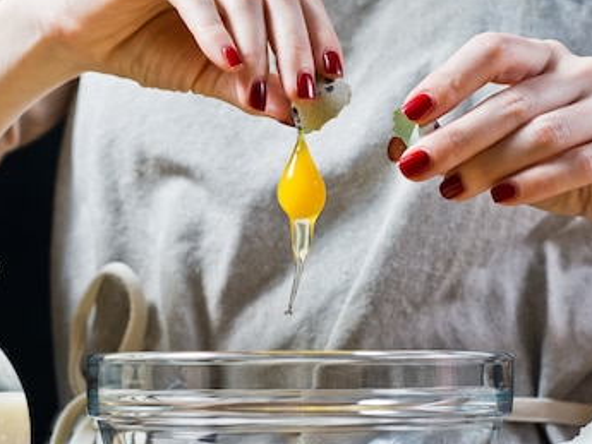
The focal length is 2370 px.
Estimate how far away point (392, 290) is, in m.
1.353
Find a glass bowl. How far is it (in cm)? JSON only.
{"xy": [299, 426], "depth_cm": 94.1}
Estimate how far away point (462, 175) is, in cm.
108.8
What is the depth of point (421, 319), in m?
1.363
